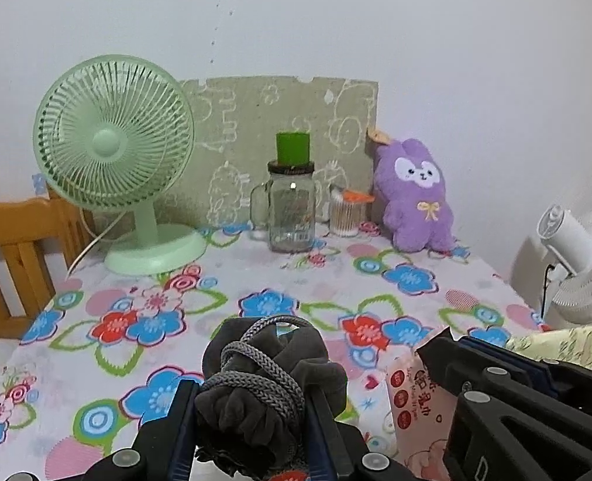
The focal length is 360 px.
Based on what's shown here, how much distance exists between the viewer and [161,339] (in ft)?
1.22

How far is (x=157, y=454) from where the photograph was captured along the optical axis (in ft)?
0.23

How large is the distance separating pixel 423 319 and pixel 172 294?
1.081ft

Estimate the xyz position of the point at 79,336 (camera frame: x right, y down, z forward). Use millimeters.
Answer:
(-258, 108, 365)

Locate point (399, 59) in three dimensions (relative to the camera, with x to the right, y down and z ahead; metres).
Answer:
(0.208, -0.354, 0.619)

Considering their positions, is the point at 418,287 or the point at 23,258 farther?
the point at 23,258

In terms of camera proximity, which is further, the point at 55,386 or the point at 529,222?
the point at 529,222

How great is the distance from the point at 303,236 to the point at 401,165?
0.744 feet

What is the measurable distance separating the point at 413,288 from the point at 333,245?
6.72 inches

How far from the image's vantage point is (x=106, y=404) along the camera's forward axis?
0.28 meters

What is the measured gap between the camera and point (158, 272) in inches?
20.17

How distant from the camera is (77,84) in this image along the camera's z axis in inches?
13.98

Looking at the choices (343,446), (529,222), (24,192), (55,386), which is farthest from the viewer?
(529,222)

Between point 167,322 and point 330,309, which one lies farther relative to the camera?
point 330,309

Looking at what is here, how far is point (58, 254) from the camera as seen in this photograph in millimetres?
644

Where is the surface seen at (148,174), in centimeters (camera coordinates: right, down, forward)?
(-18.3, -8.9, 42.7)

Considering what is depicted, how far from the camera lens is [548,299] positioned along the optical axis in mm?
705

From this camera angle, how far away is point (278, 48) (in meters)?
0.58

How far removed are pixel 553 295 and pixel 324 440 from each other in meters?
0.88

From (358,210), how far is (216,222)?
270 millimetres

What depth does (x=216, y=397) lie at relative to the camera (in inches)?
3.78

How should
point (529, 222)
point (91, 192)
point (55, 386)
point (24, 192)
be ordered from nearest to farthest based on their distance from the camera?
point (55, 386), point (91, 192), point (24, 192), point (529, 222)

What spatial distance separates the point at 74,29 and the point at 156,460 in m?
0.72
